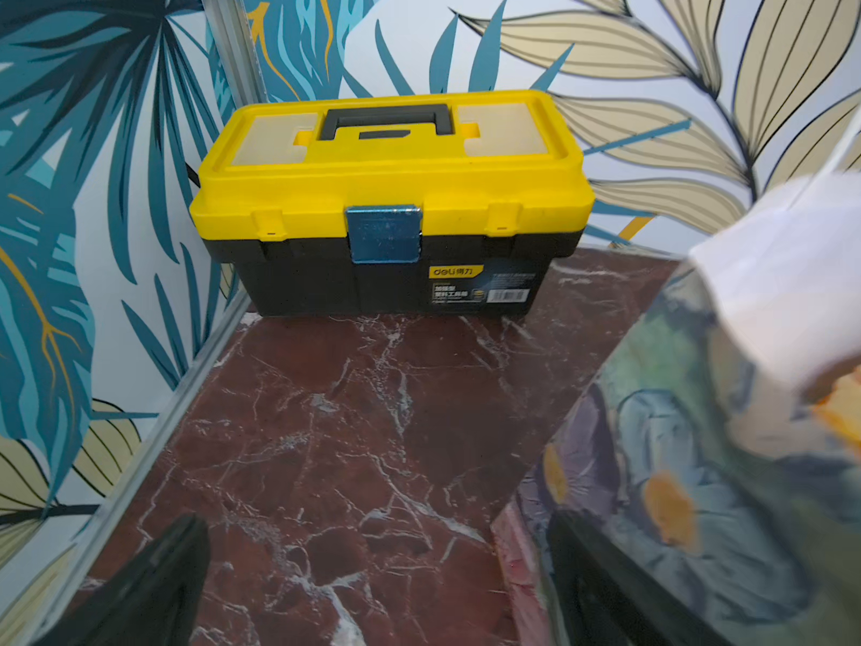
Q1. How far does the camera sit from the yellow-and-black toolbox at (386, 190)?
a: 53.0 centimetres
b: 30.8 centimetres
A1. b: 30.8 centimetres

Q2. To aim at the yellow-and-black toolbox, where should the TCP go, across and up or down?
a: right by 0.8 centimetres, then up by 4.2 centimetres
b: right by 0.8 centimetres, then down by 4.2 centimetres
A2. a: right by 0.8 centimetres, then up by 4.2 centimetres

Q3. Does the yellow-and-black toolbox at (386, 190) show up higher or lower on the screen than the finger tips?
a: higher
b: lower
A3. a: higher

